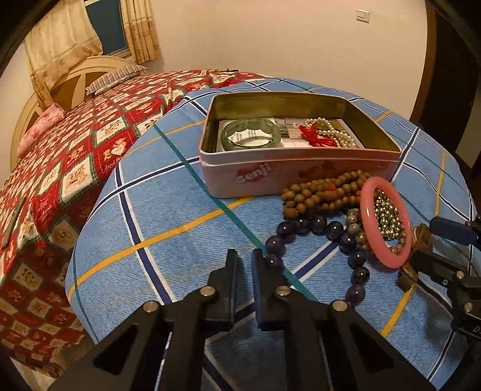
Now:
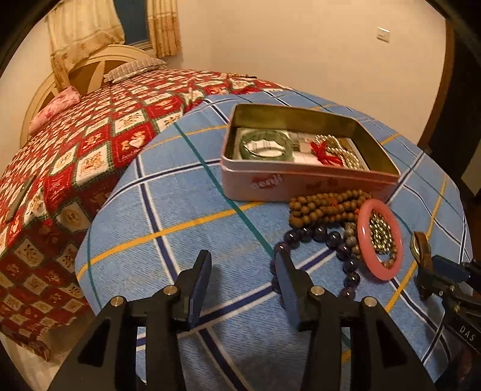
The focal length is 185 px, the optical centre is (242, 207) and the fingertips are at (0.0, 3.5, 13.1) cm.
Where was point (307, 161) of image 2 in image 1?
[296, 146]
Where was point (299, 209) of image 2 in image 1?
[293, 198]
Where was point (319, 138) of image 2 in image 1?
[308, 122]
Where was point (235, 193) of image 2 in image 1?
[221, 190]
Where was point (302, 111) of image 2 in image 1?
[286, 95]
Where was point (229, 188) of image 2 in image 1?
[213, 186]
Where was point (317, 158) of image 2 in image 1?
[308, 143]
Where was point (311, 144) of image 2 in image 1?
[300, 128]
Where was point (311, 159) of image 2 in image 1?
[301, 144]
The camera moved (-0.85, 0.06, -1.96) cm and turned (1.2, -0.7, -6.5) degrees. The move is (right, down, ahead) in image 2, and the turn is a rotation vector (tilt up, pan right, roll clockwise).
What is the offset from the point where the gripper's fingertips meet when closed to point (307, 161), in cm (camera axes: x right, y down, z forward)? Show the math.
In image 1: (296, 146)
Lens distortion: small
Corrected for the turn = (296, 146) rotated by (-1.2, 0.7, 6.5) degrees = (304, 157)
Shift in y = 157 - 161 = -4 px, too small to triangulate
Depth by eye ≈ 22.4 cm
Right of the camera ≈ 8.4 cm
Down from the camera ≈ -5.8 cm
From the fingertips = (right, down, depth) - fingertips = (8.4, -5.8, 22.4) - (0.0, 3.5, 13.1) = (8.4, -9.3, 9.3) cm
Between the fingers? no
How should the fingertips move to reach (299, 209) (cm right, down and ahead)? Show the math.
In image 1: (293, 198)
Lens distortion: small
Corrected for the turn = (293, 198) rotated by (-1.2, 0.7, 6.5) degrees = (296, 208)
Shift in x = 296 - 299 = -3 px, too small to triangulate
Depth by eye ≈ 15.5 cm
Right of the camera ≈ 5.0 cm
Down from the camera ≈ 0.2 cm
From the fingertips = (right, down, depth) - fingertips = (5.0, 0.2, 15.5) - (0.0, 3.5, 13.1) = (5.0, -3.3, 2.4) cm
Between the fingers? no
